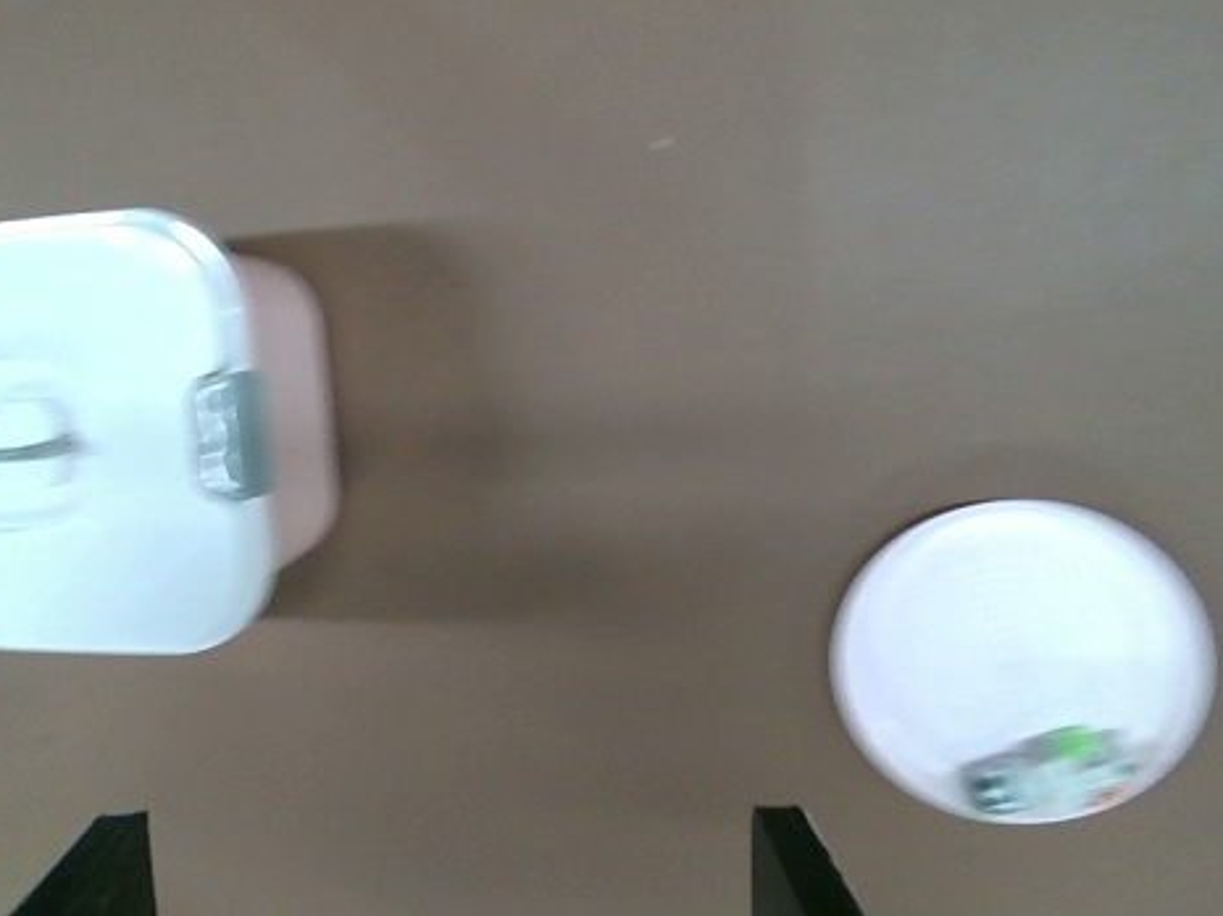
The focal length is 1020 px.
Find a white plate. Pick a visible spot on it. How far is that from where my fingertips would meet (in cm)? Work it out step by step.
Where the fingertips would meet: pixel (452, 830), depth ≈ 16.4 cm
White plate: pixel (1006, 625), depth ≈ 56.3 cm
Forward = object depth - fingertip depth = 56.3 - 16.4 = 39.9 cm
Right of the fingertips ≈ 28.1 cm
Down from the fingertips ≈ 3.2 cm
Distance = sqrt(forward^2 + right^2 + down^2) = sqrt(39.9^2 + 28.1^2 + 3.2^2) = 48.9 cm
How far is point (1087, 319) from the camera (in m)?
0.534
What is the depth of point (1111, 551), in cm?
53.9
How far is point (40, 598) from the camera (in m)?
0.571
